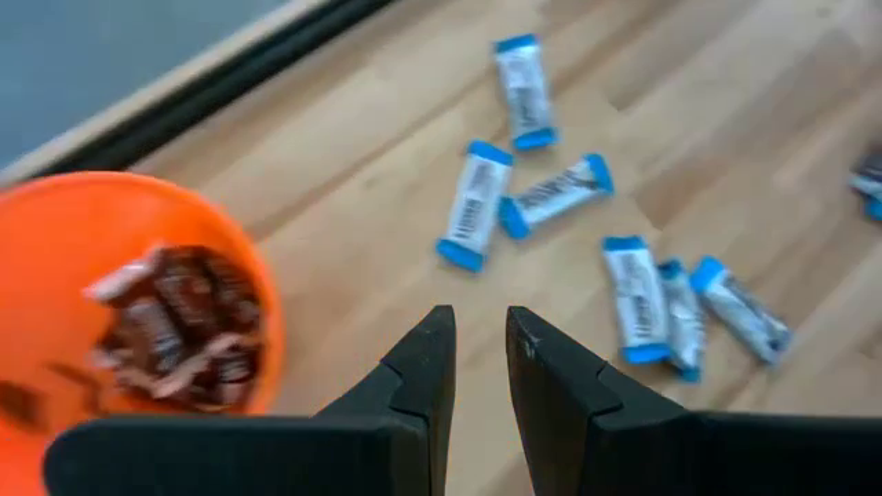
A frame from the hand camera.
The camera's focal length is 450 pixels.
What's the left-right separation from the fingertips to the orange cup near (126, 324)? Use inches. Count right as positive. Answer: -7.7
How far ahead along the tool axis is the orange cup near (126, 324) from the TCP? Use inches. Answer: 5.2
